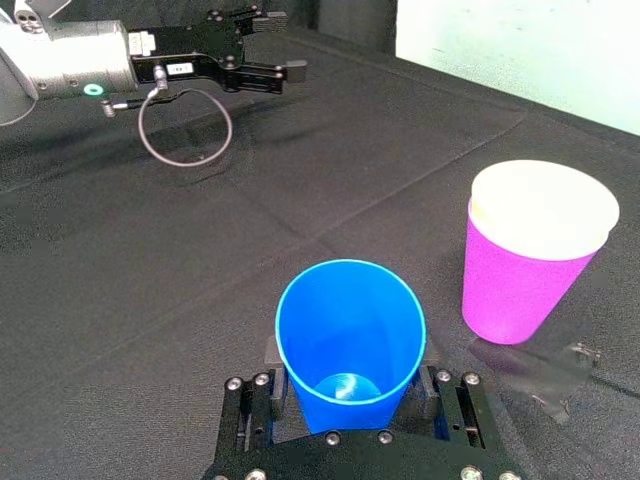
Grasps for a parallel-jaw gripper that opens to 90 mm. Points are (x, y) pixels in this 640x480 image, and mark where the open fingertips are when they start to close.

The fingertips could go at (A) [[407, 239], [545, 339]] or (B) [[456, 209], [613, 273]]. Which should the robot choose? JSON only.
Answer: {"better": "B", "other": "slips"}

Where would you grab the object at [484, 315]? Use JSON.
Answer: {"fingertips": [[445, 218], [618, 270]]}

